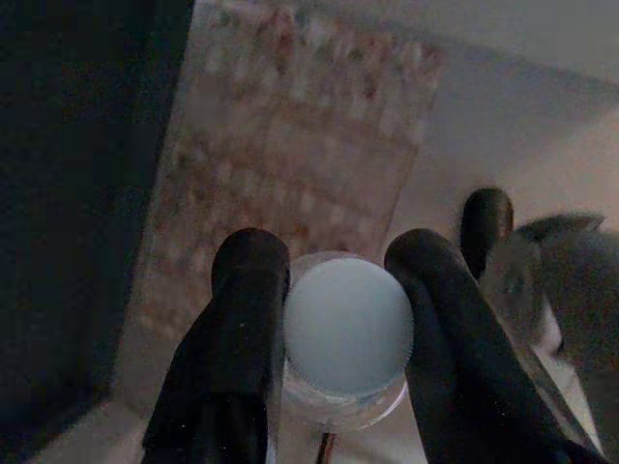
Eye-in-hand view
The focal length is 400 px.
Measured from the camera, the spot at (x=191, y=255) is 72.2 cm away.
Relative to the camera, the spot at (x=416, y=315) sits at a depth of 7.9 cm.
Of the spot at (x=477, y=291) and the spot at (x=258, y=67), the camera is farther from the spot at (x=258, y=67).
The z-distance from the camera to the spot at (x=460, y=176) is 60.4 cm.
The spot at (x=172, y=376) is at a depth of 6.1 cm.
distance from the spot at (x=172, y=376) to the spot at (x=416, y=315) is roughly 4.7 cm
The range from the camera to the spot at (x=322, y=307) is 8.0 cm.
